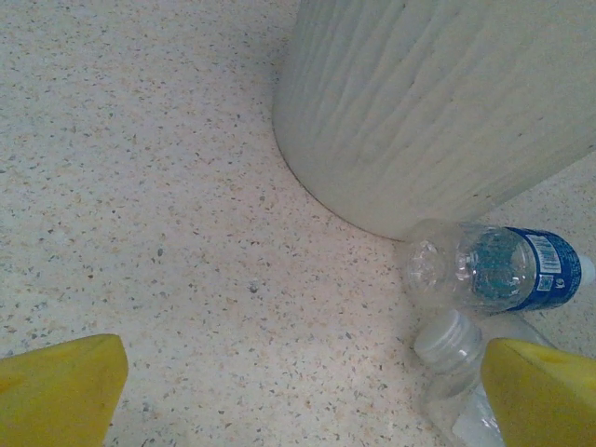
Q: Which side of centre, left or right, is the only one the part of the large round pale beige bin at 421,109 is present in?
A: Right.
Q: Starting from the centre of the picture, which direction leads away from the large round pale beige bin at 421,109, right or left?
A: Left.
